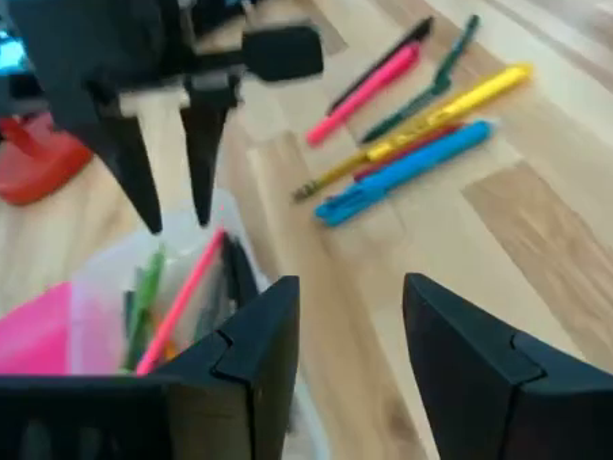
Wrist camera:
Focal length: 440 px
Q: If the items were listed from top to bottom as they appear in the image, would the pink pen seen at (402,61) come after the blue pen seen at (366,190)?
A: no
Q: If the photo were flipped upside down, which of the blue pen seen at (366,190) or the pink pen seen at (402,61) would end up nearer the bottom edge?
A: the pink pen
